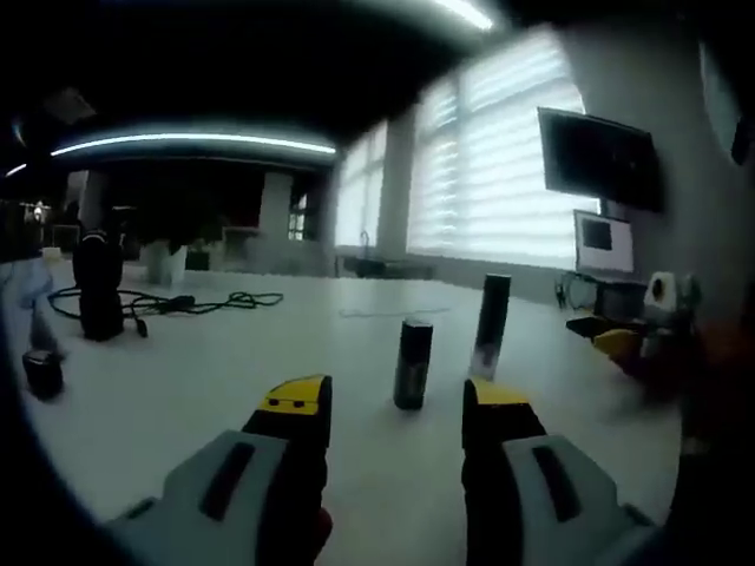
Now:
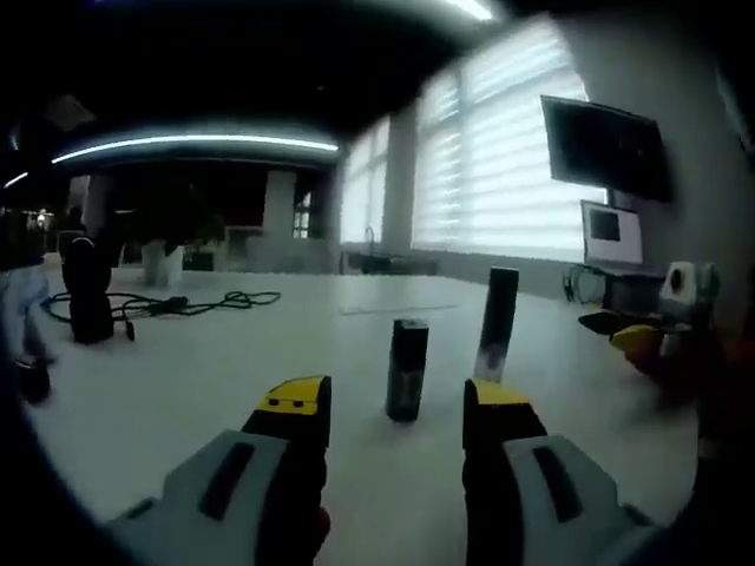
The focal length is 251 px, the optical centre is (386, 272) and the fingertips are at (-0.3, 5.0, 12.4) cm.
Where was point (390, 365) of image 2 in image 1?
[398, 360]
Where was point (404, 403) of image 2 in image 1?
[410, 394]
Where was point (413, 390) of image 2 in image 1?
[419, 381]
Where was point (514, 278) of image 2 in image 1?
[507, 284]
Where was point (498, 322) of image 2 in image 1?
[492, 324]
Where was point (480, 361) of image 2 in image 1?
[476, 359]
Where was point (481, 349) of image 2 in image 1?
[477, 348]
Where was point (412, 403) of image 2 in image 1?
[417, 395]
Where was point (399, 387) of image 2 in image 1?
[407, 379]
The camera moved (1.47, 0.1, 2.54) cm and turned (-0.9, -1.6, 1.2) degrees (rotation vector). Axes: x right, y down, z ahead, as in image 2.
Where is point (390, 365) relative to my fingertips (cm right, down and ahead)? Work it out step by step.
Same point in image 1: (398, 360)
Lens distortion: small
With the camera's turn undone = (398, 360) rotated by (0.9, 1.6, -1.2) degrees = (407, 355)
Disparity in x = 407 - 390 = 17 px
Pixels from centre = 407 - 386 = 21 px
Depth = (focal length * move right - pixels from centre * move ahead) / disparity = (251 * 1.47 - 21 * 2.54) / 17 = (368.97 - 53.34) / 17 = 315.63 / 17 = 18.6 cm
Right of the camera: about 0.3 cm
Down from the camera: about 7.2 cm
From the fingertips = (right, down, depth) - fingertips = (0.3, 7.2, 18.6) - (-0.3, 5.0, 12.4) = (0.6, 2.2, 6.2) cm
Is that point where the fingertips would close? no
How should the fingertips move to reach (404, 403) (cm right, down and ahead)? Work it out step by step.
Same point in image 1: (410, 394)
Lens distortion: too large to triangulate
Estimated depth: about 17.1 cm
Right of the camera: about 1.3 cm
Down from the camera: about 9.9 cm
From the fingertips = (right, down, depth) - fingertips = (1.3, 9.9, 17.1) - (-0.3, 5.0, 12.4) = (1.6, 4.9, 4.7) cm
Is that point where the fingertips would close? no
